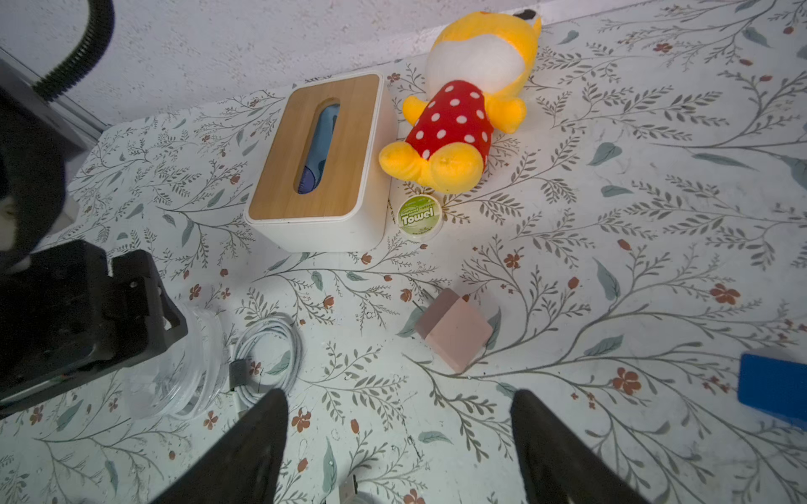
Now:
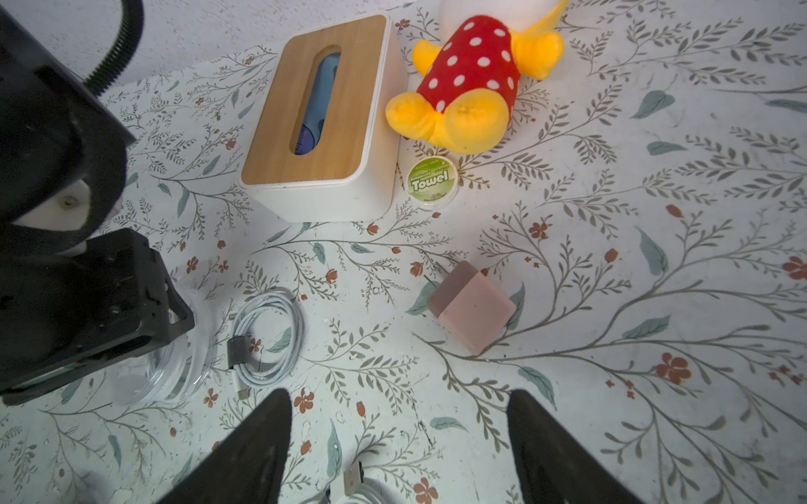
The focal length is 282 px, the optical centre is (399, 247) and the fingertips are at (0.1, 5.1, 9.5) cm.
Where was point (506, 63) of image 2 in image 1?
[480, 120]
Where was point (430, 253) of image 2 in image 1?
[418, 281]
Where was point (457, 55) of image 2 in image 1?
[439, 113]
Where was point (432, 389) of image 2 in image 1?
[420, 406]
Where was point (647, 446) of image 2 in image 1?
[606, 451]
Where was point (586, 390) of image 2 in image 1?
[554, 403]
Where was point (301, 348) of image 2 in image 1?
[299, 370]
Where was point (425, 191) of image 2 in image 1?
[413, 225]
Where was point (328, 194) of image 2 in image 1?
[327, 228]
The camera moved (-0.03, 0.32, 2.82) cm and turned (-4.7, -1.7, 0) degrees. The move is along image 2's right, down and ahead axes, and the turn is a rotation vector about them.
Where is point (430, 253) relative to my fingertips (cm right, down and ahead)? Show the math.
Match in image 1: (418, 281)
Lens distortion: small
With the camera's turn undone = (418, 281) rotated by (4.7, 1.7, 0) degrees = (426, 258)
Disparity in y = 258 - 253 = 5 px, too small to triangulate
Depth ~ 23.4 cm
Right of the camera = (x - centre x) * depth / focal length = (430 - 399) * 23.4 / 282 = 2.6 cm
Down from the camera = (y - centre y) * depth / focal length = (253 - 247) * 23.4 / 282 = 0.5 cm
From the fingertips = (right, down, depth) - fingertips = (2.6, 0.5, 23.4) - (0.1, 5.1, 9.5) = (2.5, -4.6, 13.9) cm
Between the fingers? no
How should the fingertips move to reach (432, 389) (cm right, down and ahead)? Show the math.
Match in image 1: (420, 406)
Lens distortion: small, but non-square pixels can throw off triangulation
Depth ~ 19.9 cm
Right of the camera ~ 2.3 cm
Down from the camera ~ 9.4 cm
From the fingertips = (right, down, depth) - fingertips = (2.3, 9.4, 19.9) - (0.1, 5.1, 9.5) = (2.2, 4.3, 10.4) cm
Between the fingers? no
